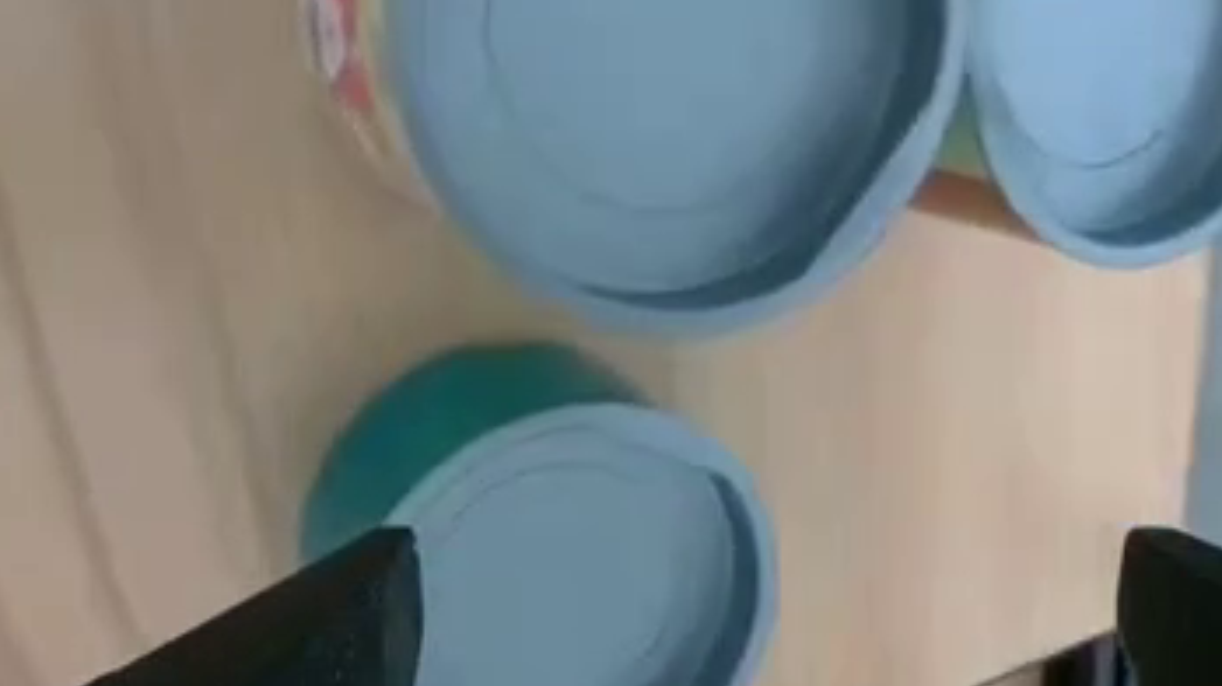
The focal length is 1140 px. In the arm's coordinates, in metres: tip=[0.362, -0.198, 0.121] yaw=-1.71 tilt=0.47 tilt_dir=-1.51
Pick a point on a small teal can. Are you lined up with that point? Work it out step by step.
Small teal can: at (575, 505)
Going straight down, the gripper lands at: (594, 420)
Gap right in the image ≈ -0.002 m
Gap up in the image ≈ -0.013 m
Image right, in the arm's axes = (cos(yaw), sin(yaw)) = (cos(-1.71), sin(-1.71)) = (-0.139, -0.990)
Image up, in the arm's axes = (-sin(yaw), cos(yaw)) = (0.990, -0.139)
Move = gap right × image right + gap up × image up = -0.002 × (-0.139, -0.990) + (-0.013) × (0.990, -0.139) = (-0.013, 0.004) m
Target = tip + move = (0.362, -0.198) + (-0.013, 0.004) = (0.349, -0.194) m
Distance to move = √((-0.013)² + 0.004²) = 0.014 m
Lined up (within 0.02 m)? 0.014 < 0.02, so yes
